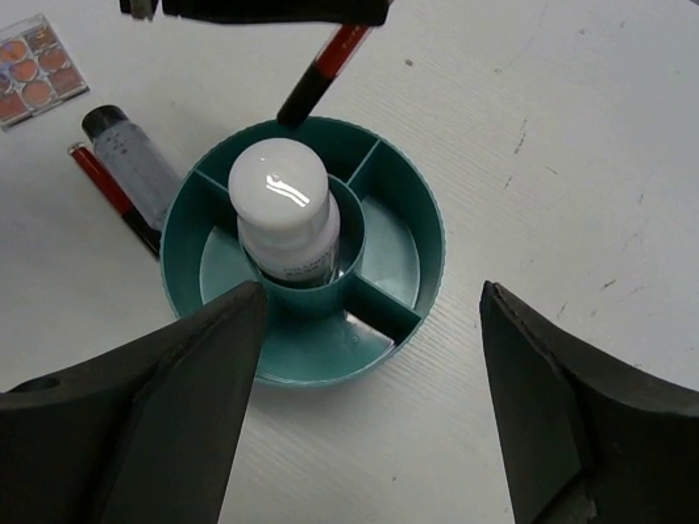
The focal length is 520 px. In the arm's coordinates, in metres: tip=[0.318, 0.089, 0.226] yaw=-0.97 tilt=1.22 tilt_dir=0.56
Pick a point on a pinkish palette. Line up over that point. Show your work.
Pinkish palette: at (26, 75)
Spot straight below the gripper: (351, 361)
Gap right in the image ≈ -0.247 m
Gap up in the image ≈ 0.201 m
Image right, in the arm's axes = (cos(yaw), sin(yaw)) = (cos(-0.97), sin(-0.97)) = (0.565, -0.825)
Image up, in the arm's axes = (-sin(yaw), cos(yaw)) = (0.825, 0.565)
Move = gap right · image right + gap up · image up = -0.247 · (0.565, -0.825) + 0.201 · (0.825, 0.565) = (0.026, 0.317) m
Goal = tip + move = (0.318, 0.089) + (0.026, 0.317) = (0.344, 0.406) m
Distance to move = √(0.026² + 0.317²) = 0.318 m
Lined up to begin with (within 0.02 m)? 0.318 ≥ 0.02, so no
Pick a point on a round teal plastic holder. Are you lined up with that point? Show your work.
Round teal plastic holder: at (336, 329)
Spot straight below the gripper: (351, 361)
Gap right in the image ≈ -0.011 m
Gap up in the image ≈ 0.020 m
Image right, in the arm's axes = (cos(yaw), sin(yaw)) = (cos(-0.97), sin(-0.97)) = (0.565, -0.825)
Image up, in the arm's axes = (-sin(yaw), cos(yaw)) = (0.825, 0.565)
Move = gap right · image right + gap up · image up = -0.011 · (0.565, -0.825) + 0.020 · (0.825, 0.565) = (0.010, 0.020) m
Goal = tip + move = (0.318, 0.089) + (0.010, 0.020) = (0.328, 0.109) m
Distance to move = √(0.010² + 0.020²) = 0.022 m
Lined up (within 0.02 m)? 0.022 ≥ 0.02, so no
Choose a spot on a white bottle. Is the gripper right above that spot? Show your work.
White bottle: at (283, 203)
Spot straight below the gripper: (351, 361)
Gap right in the image ≈ -0.031 m
Gap up in the image ≈ 0.038 m
Image right, in the arm's axes = (cos(yaw), sin(yaw)) = (cos(-0.97), sin(-0.97)) = (0.565, -0.825)
Image up, in the arm's axes = (-sin(yaw), cos(yaw)) = (0.825, 0.565)
Move = gap right · image right + gap up · image up = -0.031 · (0.565, -0.825) + 0.038 · (0.825, 0.565) = (0.014, 0.047) m
Goal = tip + move = (0.318, 0.089) + (0.014, 0.047) = (0.332, 0.136) m
Distance to move = √(0.014² + 0.047²) = 0.049 m
Lined up (within 0.02 m)? 0.049 ≥ 0.02, so no
